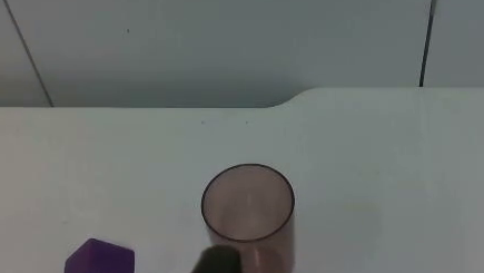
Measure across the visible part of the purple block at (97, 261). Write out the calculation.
Actual size: about 5.8 cm
Opposite edges: (65, 266), (133, 256)
Apparent size = sqrt((133 - 65)^2 + (266 - 256)^2) = 69 px
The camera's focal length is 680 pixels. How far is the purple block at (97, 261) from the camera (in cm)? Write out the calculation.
Depth = focal length * actual size / apparent size = 680 * 5.8 / 69 = 57.2 cm
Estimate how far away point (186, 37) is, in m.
0.666
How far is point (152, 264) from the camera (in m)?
0.580
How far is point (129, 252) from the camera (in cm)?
58.5
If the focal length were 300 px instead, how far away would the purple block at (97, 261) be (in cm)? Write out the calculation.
Depth = focal length * actual size / apparent size = 300 * 5.8 / 69 = 25.2 cm
